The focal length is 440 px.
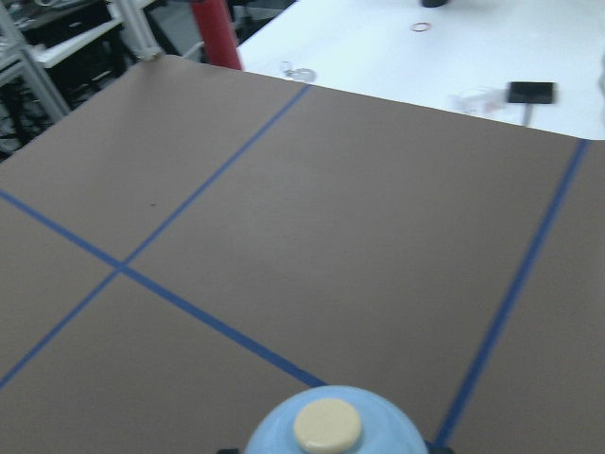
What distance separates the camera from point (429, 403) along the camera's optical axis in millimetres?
353

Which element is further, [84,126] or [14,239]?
[84,126]

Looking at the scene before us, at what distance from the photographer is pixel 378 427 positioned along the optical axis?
14.2 cm

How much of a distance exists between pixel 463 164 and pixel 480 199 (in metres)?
0.058

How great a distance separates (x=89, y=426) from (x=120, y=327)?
3.95 inches

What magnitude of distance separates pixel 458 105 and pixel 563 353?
1.631ft

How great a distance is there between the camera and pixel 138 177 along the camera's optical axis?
634 millimetres

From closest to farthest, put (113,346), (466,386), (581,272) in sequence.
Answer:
(466,386)
(581,272)
(113,346)

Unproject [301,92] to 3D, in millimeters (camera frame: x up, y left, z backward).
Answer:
(215, 2, -690)

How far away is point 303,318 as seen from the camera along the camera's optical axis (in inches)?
16.85

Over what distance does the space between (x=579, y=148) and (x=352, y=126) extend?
0.273m

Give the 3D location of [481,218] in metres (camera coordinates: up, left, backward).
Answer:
(0.011, -0.187, -0.457)

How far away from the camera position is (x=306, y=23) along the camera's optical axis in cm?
104.6

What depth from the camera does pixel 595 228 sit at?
0.421m

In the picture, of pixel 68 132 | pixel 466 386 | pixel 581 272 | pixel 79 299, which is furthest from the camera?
pixel 68 132

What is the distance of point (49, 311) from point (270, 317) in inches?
10.63

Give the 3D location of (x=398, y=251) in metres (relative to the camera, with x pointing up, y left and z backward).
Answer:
(-0.023, -0.099, -0.454)

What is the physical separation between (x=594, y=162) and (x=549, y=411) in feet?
0.936

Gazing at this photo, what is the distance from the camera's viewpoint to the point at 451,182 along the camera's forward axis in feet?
1.638

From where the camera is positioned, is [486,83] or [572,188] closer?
[572,188]

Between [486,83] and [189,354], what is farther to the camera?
[486,83]

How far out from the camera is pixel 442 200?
48.5 cm

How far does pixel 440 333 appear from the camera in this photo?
0.388 meters
